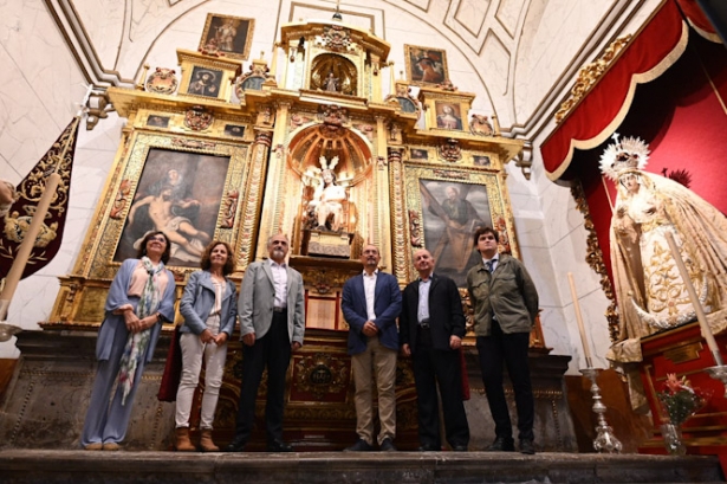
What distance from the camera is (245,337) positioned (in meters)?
3.03

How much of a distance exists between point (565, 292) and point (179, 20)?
26.7 feet

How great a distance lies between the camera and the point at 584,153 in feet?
16.5

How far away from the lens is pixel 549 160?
5285mm

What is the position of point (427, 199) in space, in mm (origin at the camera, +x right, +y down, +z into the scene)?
(875, -584, 5883)

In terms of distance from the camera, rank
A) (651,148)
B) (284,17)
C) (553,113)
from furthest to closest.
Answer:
1. (284,17)
2. (553,113)
3. (651,148)

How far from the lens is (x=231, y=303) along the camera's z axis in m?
3.29

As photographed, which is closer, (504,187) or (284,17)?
(504,187)

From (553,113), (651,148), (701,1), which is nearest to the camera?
(701,1)

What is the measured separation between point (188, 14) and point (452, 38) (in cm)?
519

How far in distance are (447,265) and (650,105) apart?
2.71 m

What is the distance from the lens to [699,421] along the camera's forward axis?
3.11m

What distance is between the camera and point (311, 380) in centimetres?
394

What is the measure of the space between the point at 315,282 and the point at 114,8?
620 cm

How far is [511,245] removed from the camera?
554 centimetres

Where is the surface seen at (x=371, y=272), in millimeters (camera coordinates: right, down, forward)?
(72, 267, 3723)

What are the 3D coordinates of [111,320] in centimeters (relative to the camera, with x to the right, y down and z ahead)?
(-173, 54, 295)

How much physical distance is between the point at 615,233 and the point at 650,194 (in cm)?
49

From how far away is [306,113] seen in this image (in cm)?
609

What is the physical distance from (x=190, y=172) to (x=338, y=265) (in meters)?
2.28

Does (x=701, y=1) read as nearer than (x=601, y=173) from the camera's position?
Yes

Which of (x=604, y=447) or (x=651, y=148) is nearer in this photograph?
(x=604, y=447)

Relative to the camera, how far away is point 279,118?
586cm
